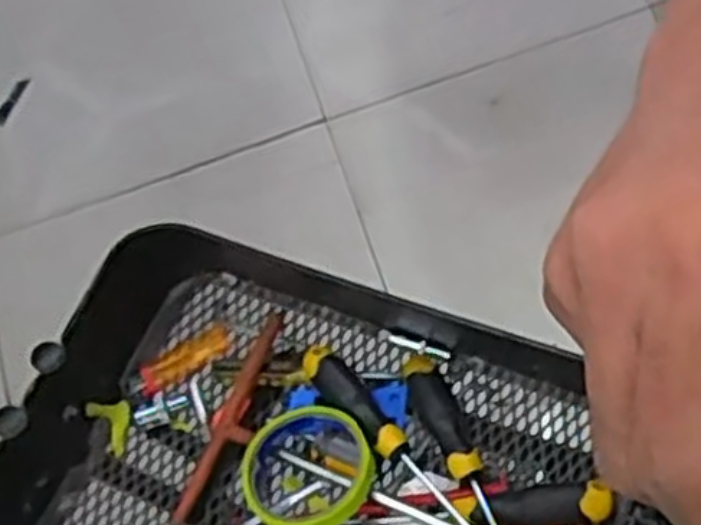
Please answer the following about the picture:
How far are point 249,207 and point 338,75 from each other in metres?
0.28

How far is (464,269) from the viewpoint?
1590mm

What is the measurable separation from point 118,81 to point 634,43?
37.95 inches

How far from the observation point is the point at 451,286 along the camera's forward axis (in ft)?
5.19

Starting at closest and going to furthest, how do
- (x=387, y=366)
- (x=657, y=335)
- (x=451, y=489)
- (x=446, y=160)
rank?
(x=657, y=335) < (x=451, y=489) < (x=387, y=366) < (x=446, y=160)

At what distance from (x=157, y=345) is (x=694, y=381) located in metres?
0.68

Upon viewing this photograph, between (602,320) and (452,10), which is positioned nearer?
(602,320)

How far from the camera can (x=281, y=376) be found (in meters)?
0.76

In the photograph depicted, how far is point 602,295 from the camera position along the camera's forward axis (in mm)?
199

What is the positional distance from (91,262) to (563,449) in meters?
1.21

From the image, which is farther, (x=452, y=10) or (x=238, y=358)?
(x=452, y=10)

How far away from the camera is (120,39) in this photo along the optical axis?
6.589ft

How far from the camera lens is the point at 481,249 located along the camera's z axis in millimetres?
1595

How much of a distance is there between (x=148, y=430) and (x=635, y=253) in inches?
25.48

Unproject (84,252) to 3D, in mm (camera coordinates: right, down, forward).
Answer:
(-427, -12, 1764)

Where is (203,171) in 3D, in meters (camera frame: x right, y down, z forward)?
(-0.238, -0.152, 1.781)

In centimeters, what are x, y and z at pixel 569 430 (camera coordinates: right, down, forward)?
(16.1, 12.4, 70.0)

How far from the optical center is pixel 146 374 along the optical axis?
80.5 centimetres

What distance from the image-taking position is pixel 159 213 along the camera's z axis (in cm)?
179.9

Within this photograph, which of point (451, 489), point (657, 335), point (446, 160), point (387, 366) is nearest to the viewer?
point (657, 335)

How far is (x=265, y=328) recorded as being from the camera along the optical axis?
2.550 ft

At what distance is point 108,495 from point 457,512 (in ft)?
0.90

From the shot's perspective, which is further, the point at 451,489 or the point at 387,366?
the point at 387,366
